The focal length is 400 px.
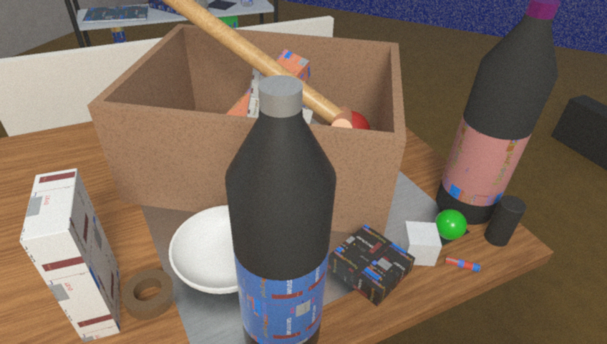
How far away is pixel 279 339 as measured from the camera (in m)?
0.394

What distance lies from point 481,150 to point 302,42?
36.1 centimetres

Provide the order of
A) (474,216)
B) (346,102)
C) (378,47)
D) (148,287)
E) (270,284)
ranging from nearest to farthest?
(270,284) → (148,287) → (474,216) → (378,47) → (346,102)

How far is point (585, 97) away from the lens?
218.5cm

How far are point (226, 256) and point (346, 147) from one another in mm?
217

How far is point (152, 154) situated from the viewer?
0.545 meters

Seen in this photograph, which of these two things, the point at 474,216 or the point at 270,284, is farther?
the point at 474,216

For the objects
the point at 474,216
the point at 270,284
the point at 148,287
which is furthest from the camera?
the point at 474,216

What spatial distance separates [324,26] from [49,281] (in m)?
0.819

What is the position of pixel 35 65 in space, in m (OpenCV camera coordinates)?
(-0.515, -0.204, 0.770)

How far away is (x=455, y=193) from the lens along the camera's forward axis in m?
0.585

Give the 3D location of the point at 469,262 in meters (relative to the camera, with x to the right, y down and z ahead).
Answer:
(0.223, 0.121, 0.537)

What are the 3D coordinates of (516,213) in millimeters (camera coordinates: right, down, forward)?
(281, 54, 529)

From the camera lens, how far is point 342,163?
19.93 inches

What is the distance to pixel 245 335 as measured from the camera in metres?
0.433

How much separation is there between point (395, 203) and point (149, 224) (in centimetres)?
37.4

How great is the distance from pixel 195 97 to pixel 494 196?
0.582 m

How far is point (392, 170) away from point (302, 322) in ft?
0.714

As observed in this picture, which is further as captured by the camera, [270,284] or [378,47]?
[378,47]

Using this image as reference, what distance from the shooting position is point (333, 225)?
1.898 ft

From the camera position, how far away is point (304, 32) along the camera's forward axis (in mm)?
975

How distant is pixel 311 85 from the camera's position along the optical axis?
0.761 meters
